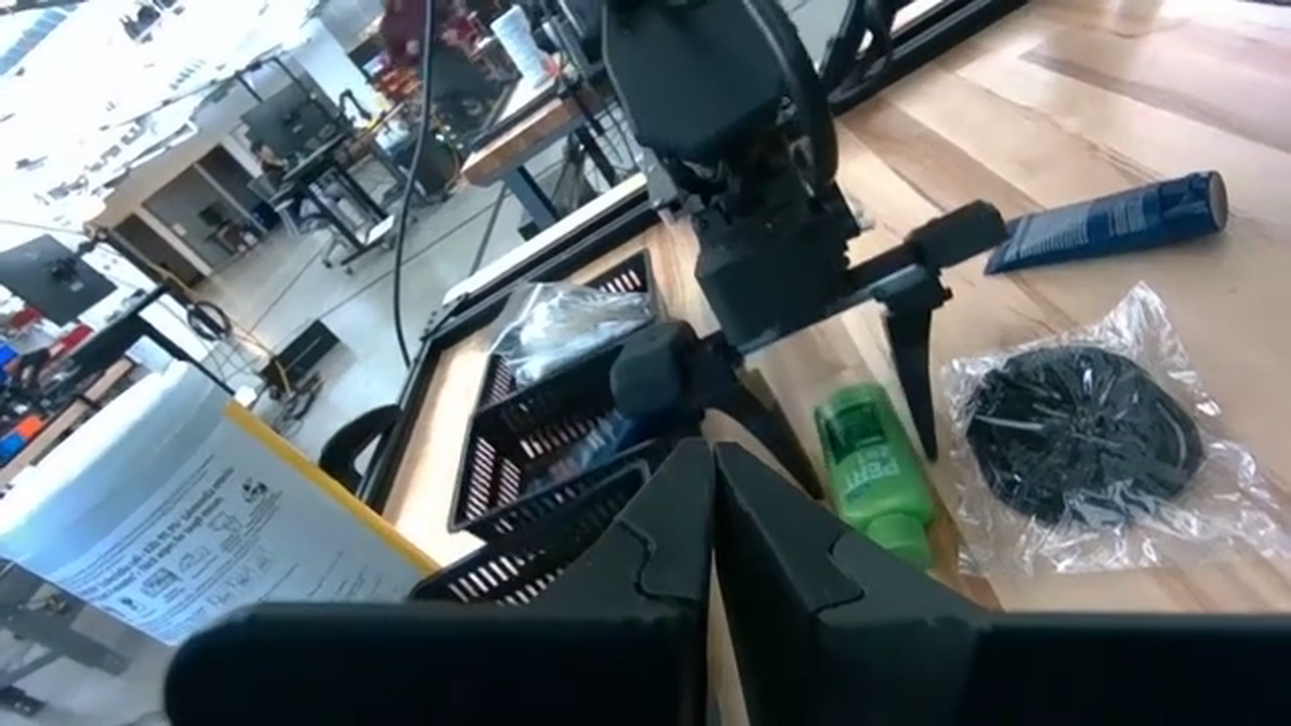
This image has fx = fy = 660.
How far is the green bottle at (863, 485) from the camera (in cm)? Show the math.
Real size ≈ 4.0 cm
Opposite edges: (833, 496), (919, 466)
Size in pixels = √((919 - 833)² + (496 - 466)²) = 91 px
Distance from the camera = focal length · real size / size in pixels = 660 · 4.0 / 91 = 29.0 cm
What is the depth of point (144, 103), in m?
4.33
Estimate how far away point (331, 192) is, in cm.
510.8
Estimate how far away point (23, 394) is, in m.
3.00
